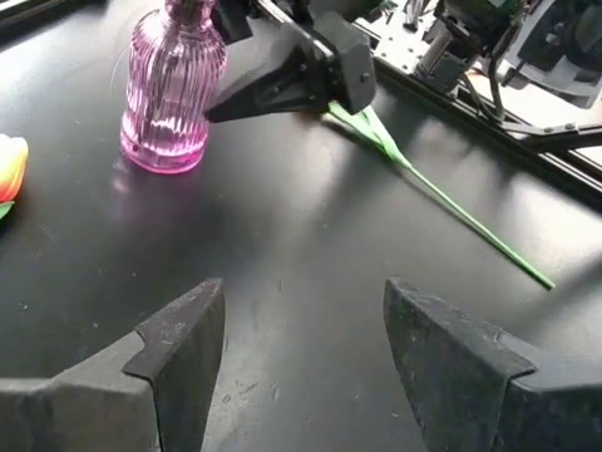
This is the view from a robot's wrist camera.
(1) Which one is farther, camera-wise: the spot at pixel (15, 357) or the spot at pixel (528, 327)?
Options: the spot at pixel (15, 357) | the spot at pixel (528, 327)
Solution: the spot at pixel (528, 327)
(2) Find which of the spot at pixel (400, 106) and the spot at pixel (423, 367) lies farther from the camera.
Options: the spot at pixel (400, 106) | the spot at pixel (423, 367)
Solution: the spot at pixel (400, 106)
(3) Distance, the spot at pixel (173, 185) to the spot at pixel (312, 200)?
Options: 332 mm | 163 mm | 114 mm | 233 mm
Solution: 114 mm
